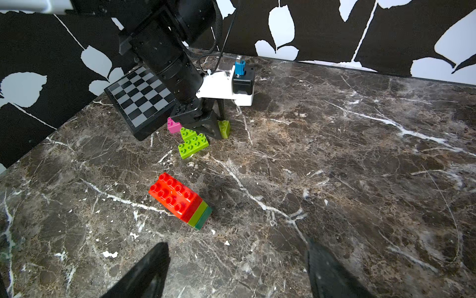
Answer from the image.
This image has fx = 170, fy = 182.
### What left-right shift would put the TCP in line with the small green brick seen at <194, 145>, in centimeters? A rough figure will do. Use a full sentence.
I need to move sideways to line up with the small green brick seen at <194, 145>, and the move is 9 cm to the left.

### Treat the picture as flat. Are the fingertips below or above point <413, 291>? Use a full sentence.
The fingertips appear above point <413, 291> in the picture.

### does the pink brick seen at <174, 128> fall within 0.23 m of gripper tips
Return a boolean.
False

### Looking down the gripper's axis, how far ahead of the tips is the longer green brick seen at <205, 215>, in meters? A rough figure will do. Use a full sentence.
Along the gripper's pointing direction, the longer green brick seen at <205, 215> lies ahead of the fingertips by 0.11 m.

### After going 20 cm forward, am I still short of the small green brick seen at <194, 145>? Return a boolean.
True

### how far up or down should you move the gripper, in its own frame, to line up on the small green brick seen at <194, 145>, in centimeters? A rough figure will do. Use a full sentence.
The up/down offset of the small green brick seen at <194, 145> from the tool axis, in the gripper frame, is 6 cm down.

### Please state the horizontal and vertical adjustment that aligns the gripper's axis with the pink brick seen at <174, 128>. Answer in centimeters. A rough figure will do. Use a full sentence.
The in-plane displacement from the gripper axis to the pink brick seen at <174, 128> amounts to 15 cm to the left and 4 cm down.

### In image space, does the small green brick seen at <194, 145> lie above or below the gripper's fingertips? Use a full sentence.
The small green brick seen at <194, 145> appears above the gripper's fingertips in the picture.

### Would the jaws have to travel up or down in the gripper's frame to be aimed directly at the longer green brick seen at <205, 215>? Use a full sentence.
For pointing at the longer green brick seen at <205, 215>, the required vertical shift in the tool frame is down.

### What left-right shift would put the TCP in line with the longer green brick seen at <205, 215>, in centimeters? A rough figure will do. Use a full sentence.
Taken left-right from the claw, the longer green brick seen at <205, 215> is located 4 cm to the left.

